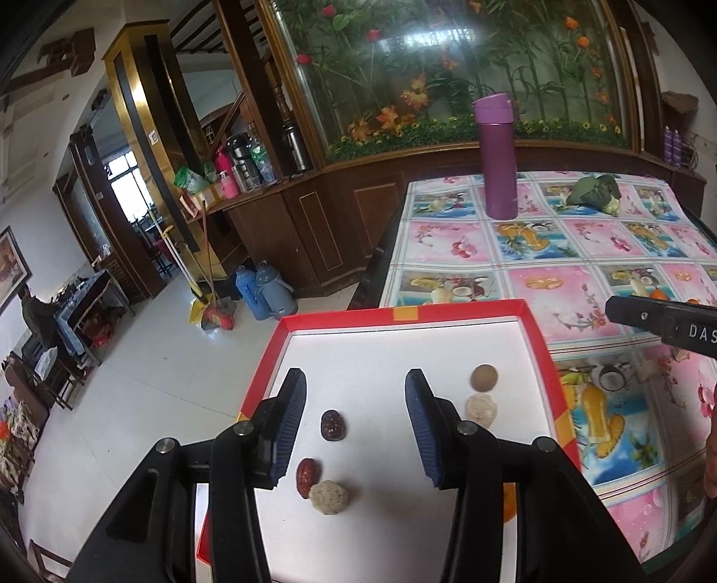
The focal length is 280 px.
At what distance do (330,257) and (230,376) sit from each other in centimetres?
92.0

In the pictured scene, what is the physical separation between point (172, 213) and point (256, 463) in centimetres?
220.1

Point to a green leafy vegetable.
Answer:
(596, 193)

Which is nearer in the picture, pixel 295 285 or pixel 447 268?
pixel 447 268

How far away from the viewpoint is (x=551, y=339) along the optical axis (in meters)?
0.23

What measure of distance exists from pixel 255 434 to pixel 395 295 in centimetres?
27.9

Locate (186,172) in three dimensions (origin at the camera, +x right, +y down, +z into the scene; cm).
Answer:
(-108.6, -83.9, 138.8)

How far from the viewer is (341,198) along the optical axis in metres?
1.42

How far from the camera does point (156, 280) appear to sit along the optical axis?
9.551 feet

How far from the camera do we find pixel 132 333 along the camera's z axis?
7.563ft

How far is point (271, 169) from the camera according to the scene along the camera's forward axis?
1416 mm

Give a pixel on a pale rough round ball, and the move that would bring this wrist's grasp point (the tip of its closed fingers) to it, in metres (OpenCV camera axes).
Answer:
[329,496], offset (-0.017, 0.090, 0.017)

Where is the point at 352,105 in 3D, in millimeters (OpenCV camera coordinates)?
(-17, -999, 1137)

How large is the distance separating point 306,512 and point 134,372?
8.131 feet

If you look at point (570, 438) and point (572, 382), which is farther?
point (572, 382)

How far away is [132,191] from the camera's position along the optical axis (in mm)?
3006

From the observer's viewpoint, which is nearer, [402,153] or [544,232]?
[544,232]

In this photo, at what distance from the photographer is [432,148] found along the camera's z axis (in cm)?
111.9

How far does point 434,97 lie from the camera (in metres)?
1.00
